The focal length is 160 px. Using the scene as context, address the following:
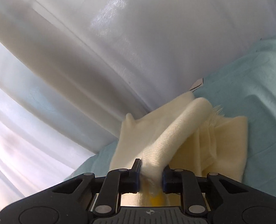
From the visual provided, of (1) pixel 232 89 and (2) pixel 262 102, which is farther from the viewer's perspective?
(1) pixel 232 89

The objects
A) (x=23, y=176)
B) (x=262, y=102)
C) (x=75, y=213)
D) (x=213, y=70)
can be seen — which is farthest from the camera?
(x=23, y=176)

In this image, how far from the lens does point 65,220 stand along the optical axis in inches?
1.71

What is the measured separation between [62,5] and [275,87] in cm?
49.2

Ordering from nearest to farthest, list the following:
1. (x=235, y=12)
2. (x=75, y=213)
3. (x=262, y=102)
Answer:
(x=75, y=213), (x=262, y=102), (x=235, y=12)

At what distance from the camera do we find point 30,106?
49.2 centimetres

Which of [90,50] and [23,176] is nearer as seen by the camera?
[90,50]

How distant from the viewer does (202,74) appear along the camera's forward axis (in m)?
0.419

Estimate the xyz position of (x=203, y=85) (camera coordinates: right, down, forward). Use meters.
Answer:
(0.145, -0.062, 0.328)

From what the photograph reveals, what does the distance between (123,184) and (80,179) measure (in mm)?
26

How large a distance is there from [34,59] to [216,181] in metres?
0.497

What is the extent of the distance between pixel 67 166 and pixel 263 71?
2.939 ft

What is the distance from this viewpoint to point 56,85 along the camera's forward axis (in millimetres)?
411

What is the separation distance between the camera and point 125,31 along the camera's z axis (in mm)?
363

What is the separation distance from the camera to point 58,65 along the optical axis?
0.393 m

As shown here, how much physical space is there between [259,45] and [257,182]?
279mm

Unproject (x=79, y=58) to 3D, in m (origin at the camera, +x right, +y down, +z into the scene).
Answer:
(-0.166, -0.151, 0.404)

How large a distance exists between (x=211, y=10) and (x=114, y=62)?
289 mm

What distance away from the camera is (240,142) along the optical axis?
159 millimetres

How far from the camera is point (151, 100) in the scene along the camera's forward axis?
48.4 cm

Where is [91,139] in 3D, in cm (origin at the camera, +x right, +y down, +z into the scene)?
(-17.6, 10.0, 57.4)

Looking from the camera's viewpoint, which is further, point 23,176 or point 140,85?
point 23,176

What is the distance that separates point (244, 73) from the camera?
0.754 feet
